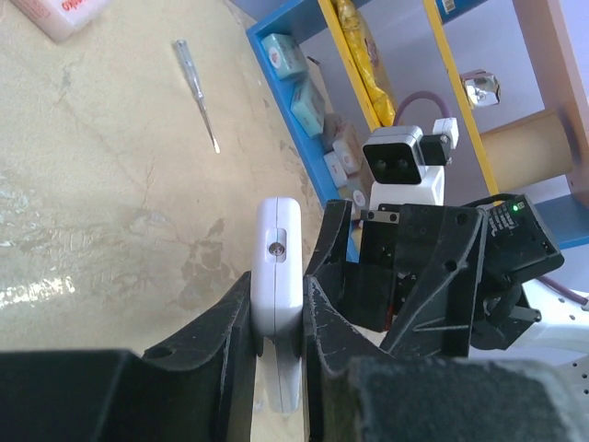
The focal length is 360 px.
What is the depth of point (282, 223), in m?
0.125
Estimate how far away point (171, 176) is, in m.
0.355
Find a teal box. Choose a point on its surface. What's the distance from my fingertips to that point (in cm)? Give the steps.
Where the fingertips would meet: at (280, 283), depth ≈ 14.8 cm
Teal box: at (287, 59), depth ≈ 61.6 cm
Forward = object depth - fingertip depth = 61.6 - 14.8 = 46.8 cm
Right of the fingertips ≈ -1.4 cm
Down from the fingertips ≈ -30.8 cm
Distance = sqrt(forward^2 + right^2 + down^2) = sqrt(46.8^2 + (-1.4)^2 + (-30.8)^2) = 56.0 cm
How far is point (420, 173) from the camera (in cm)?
26.8
